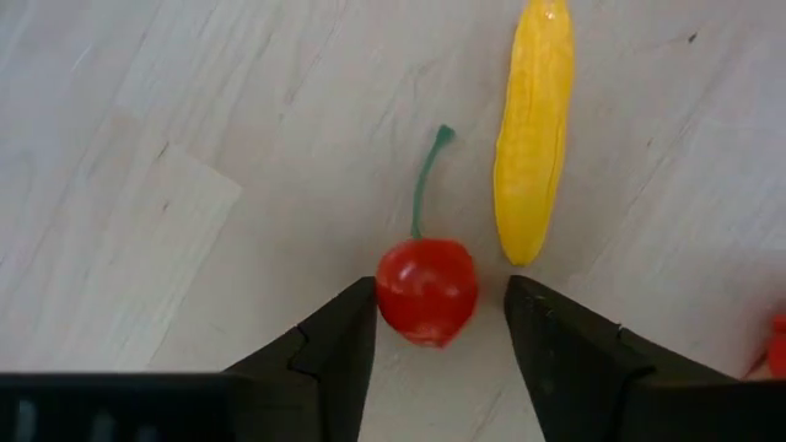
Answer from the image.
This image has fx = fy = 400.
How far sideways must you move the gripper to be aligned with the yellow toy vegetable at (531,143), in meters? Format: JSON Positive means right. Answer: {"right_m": 0.022}
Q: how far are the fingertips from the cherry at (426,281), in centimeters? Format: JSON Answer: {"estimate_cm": 2.1}
